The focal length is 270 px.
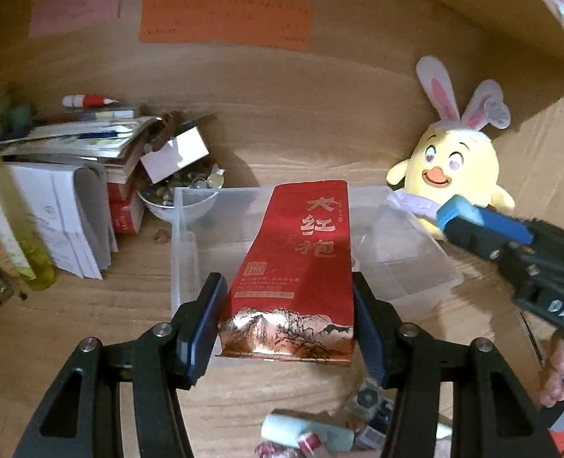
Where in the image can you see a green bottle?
(5,200)

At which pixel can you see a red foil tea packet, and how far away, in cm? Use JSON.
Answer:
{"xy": [298, 268], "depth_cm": 11.9}

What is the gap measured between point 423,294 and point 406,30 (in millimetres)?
343

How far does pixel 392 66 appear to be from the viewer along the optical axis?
11.87 inches

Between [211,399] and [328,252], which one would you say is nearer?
[328,252]

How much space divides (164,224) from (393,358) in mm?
307

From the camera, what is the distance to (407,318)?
245mm

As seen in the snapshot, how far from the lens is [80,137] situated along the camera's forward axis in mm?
185

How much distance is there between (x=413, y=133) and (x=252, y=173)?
10.83 inches

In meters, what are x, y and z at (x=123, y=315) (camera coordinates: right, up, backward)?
(-0.153, -0.085, -0.215)

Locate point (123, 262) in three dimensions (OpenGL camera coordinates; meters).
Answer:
(-0.179, -0.040, -0.260)

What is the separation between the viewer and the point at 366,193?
12.45 inches

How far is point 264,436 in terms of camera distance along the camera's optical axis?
0.499 ft

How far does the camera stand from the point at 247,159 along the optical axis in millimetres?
362

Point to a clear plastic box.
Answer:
(183,247)

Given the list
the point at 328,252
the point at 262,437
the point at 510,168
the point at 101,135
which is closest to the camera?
the point at 328,252

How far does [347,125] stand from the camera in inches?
14.11

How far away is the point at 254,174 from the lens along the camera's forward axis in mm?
380

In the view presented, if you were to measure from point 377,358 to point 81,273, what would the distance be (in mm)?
287
